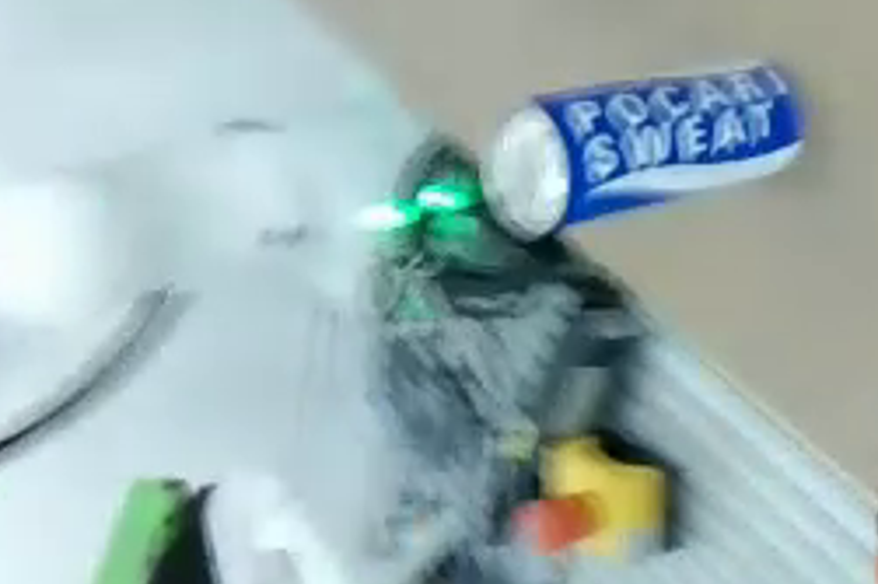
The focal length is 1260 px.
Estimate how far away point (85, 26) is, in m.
1.902
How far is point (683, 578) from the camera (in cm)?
88.6
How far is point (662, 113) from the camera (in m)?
0.496
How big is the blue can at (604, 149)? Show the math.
Physical size: about 14.1 cm
Edges: (484, 181), (799, 98)
Size in the image = sqrt((799 - 484)^2 + (181 - 98)^2) = 326 px
